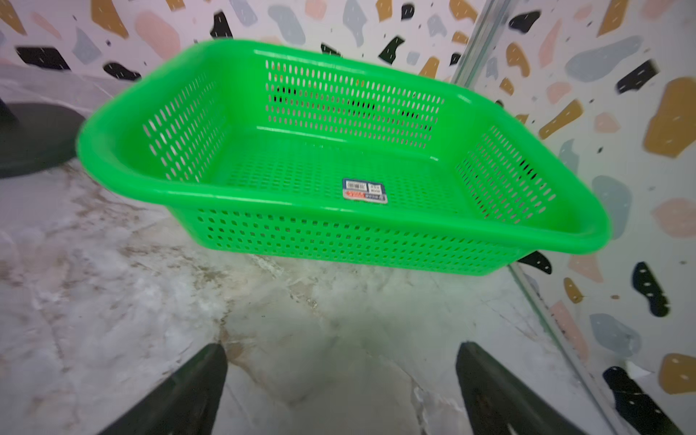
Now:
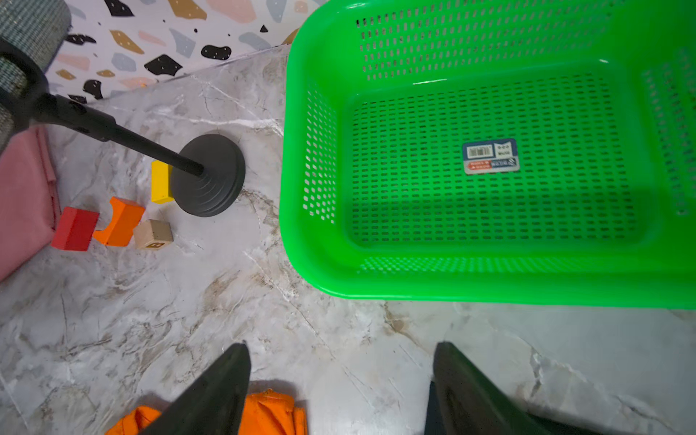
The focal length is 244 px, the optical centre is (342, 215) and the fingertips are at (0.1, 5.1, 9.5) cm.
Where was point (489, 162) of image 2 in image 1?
[363, 194]
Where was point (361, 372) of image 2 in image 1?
out of view
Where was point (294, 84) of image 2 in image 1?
[183, 60]
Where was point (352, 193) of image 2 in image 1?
[226, 183]
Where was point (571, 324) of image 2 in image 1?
[447, 348]
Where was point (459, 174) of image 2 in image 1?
[338, 197]
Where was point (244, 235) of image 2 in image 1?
[25, 210]
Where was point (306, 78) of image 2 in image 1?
[202, 69]
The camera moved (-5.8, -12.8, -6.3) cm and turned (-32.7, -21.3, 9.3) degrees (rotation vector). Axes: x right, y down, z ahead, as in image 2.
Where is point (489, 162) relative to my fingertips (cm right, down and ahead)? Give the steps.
In image 1: (363, 194)
Lens distortion: small
With the camera's turn undone = (363, 194) rotated by (32.7, 21.3, -9.3) degrees = (466, -4)
Disparity in y = -4 - 162 = -166 px
Pixels from centre = -4 - 215 = -219 px
Depth = (focal length × move down - pixels from centre × move ahead) / disparity = (244 × (-12.8) - (-219) × (-6.3)) / (-166) = (-3123.2 - 1379.7) / (-166) = -4502.9 / (-166) = 27.1 cm
Right of the camera ≈ 16.3 cm
Down from the camera ≈ -5.5 cm
Offset = (right, down, depth) - fingertips = (16.3, -5.5, 27.1) - (0.1, 5.1, 9.5) = (16.2, -10.6, 17.6) cm
Between the fingers? no
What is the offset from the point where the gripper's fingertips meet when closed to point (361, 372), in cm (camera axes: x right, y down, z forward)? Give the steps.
In image 1: out of view, so can't triangulate
Depth by eye ≈ 26.4 cm
Right of the camera ≈ 2.0 cm
Down from the camera ≈ 15.8 cm
Offset = (right, down, depth) - fingertips = (2.0, 15.8, 26.4) - (0.1, 5.1, 9.5) = (1.9, 10.7, 16.9) cm
Between the fingers? no
